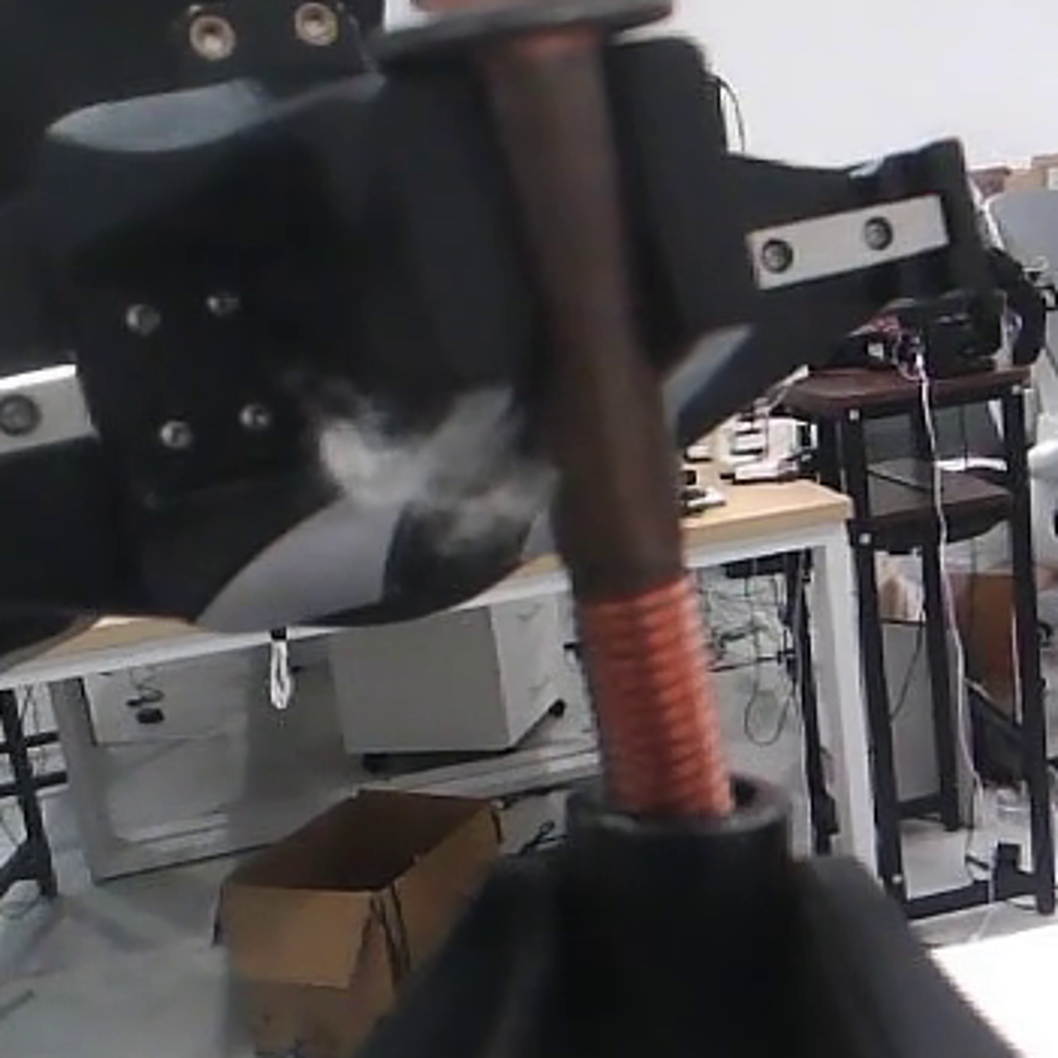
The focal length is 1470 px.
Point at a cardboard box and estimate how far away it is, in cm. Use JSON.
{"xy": [354, 899], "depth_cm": 196.3}
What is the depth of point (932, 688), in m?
2.509
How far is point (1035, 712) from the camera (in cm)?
232.6
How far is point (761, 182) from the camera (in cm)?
19.2
